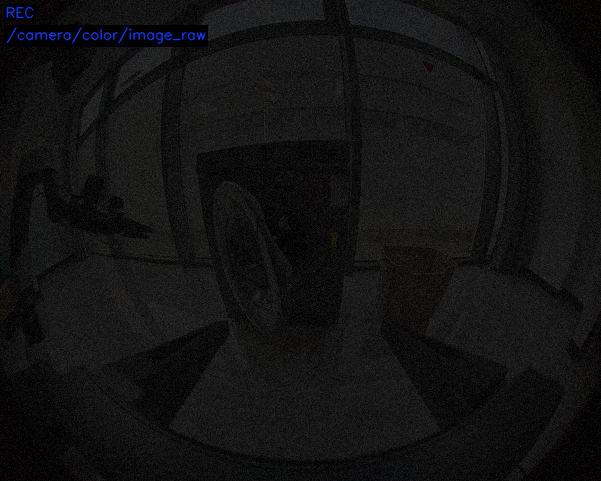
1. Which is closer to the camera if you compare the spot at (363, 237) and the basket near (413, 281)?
The basket near (413, 281).
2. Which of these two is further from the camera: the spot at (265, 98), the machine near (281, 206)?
The spot at (265, 98).
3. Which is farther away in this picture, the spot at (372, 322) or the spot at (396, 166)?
The spot at (396, 166).
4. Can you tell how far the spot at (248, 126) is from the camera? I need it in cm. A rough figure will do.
103 cm.
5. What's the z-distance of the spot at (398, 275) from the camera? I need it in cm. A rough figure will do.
66 cm.
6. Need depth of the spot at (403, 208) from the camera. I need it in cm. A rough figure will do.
111 cm.
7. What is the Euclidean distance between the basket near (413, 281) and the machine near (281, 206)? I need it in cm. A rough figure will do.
67 cm.
